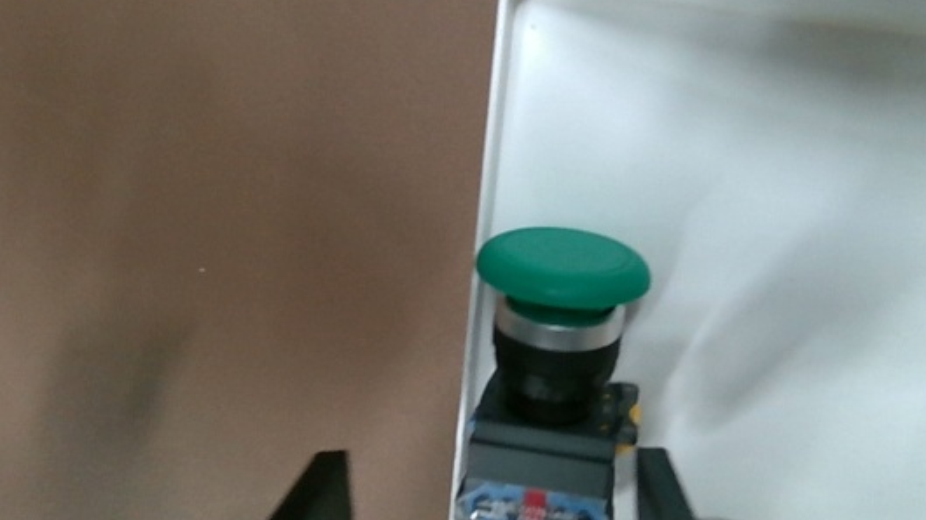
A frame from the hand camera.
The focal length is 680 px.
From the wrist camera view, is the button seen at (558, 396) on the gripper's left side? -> no
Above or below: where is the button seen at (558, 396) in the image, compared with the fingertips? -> above
